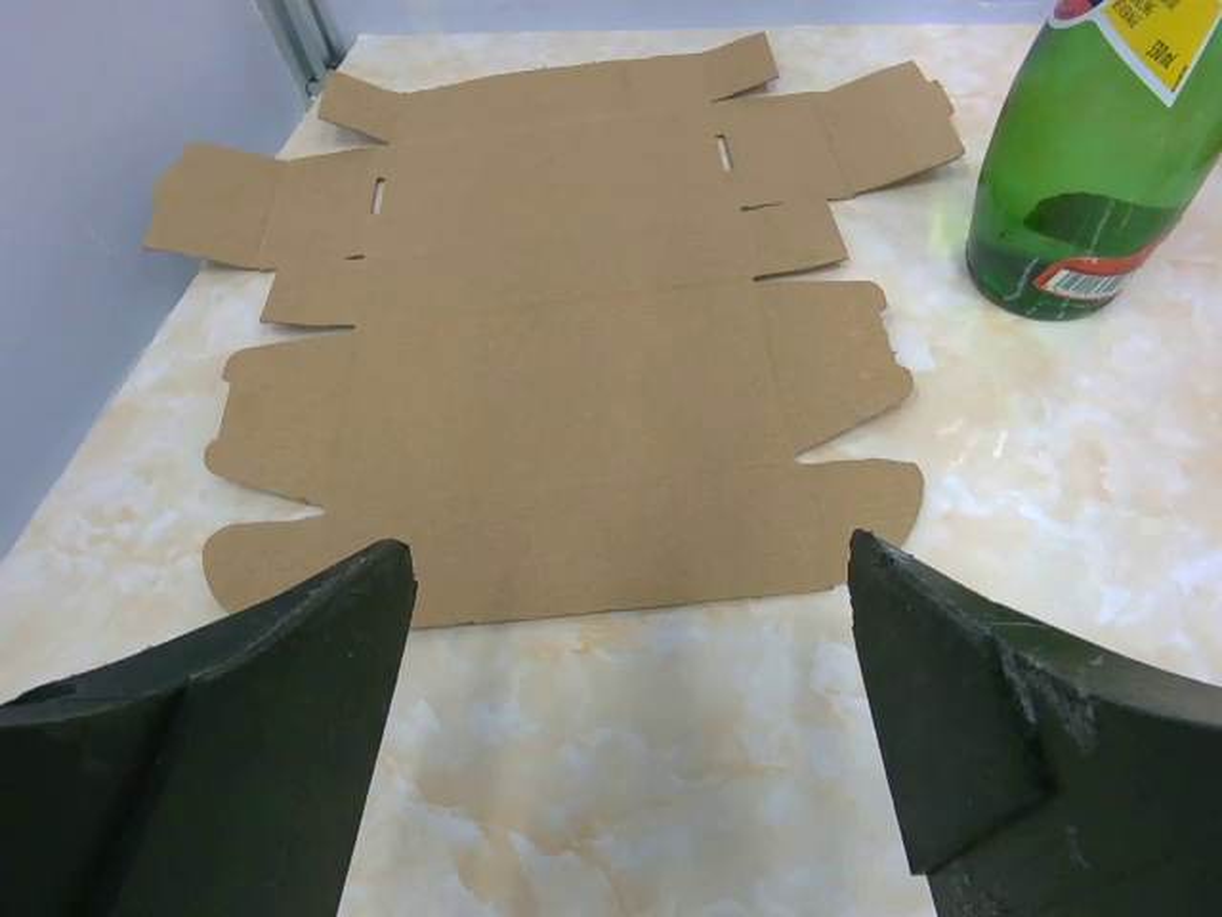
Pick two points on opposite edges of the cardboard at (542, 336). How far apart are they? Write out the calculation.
Physical span ≈ 27.8 cm
Opposite edges: (228, 366), (882, 305)
Span in pixels = √((882 − 228)² + (366 − 305)²) = 657 px
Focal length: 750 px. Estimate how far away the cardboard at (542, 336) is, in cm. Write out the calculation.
Depth = focal length × physical span / span in pixels = 750 × 27.8 / 657 = 31.7 cm
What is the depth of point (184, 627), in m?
0.252
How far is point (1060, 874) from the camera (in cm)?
7.5
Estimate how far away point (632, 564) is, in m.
0.249
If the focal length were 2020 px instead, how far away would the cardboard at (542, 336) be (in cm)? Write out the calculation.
Depth = focal length × physical span / span in pixels = 2020 × 27.8 / 657 = 85.5 cm
